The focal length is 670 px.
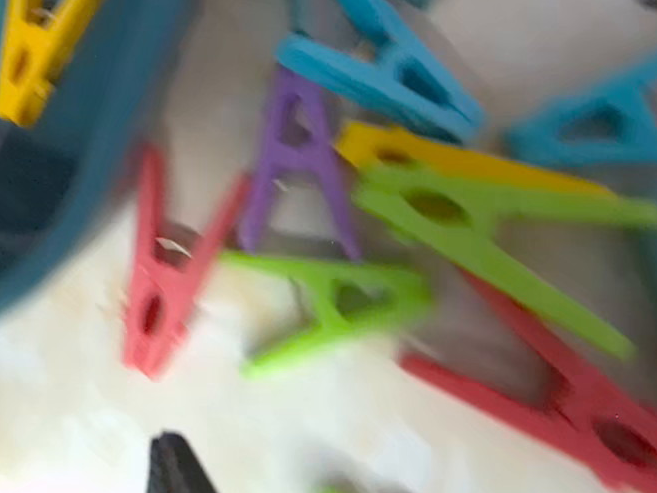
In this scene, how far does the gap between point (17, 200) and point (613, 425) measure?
0.489 feet

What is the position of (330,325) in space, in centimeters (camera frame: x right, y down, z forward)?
(-0.1, 1.7, 18.1)

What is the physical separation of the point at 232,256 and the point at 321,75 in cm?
4.9

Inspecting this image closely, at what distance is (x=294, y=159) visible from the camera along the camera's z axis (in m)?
0.181

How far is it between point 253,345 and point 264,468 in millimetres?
28

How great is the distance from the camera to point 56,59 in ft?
0.594

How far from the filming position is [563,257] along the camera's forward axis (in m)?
0.190

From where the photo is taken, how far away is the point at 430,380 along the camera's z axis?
18.4 centimetres

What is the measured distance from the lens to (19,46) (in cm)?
17.6

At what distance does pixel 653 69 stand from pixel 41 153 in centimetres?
15.0

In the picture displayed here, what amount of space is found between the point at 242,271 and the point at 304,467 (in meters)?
0.046

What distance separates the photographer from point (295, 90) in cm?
18.2

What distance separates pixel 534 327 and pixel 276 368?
57 mm

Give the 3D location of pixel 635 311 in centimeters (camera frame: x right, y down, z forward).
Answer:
(6.2, 1.1, 18.9)

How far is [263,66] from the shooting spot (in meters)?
0.190

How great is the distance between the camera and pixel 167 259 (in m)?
0.184

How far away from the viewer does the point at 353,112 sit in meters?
0.186

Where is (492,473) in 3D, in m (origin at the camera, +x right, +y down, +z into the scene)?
(0.032, 0.046, 0.190)
